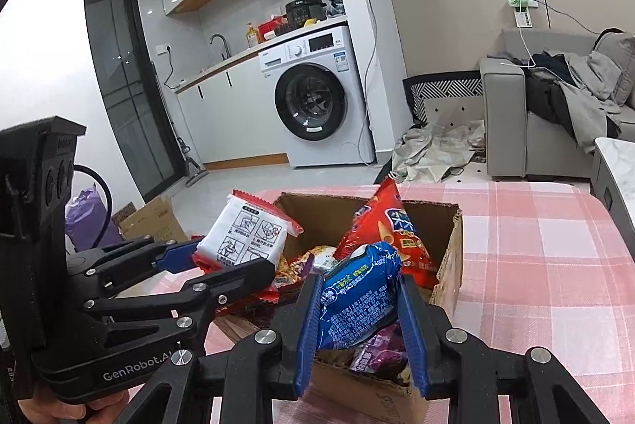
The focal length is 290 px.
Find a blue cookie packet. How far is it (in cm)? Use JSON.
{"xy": [359, 288], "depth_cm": 11.5}
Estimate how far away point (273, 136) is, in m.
2.065
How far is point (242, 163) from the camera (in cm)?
238.1
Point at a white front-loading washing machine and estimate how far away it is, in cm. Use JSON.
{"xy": [311, 72], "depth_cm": 155.1}
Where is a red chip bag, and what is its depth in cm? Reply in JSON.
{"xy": [383, 217], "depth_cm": 20.5}
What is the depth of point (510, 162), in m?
1.249
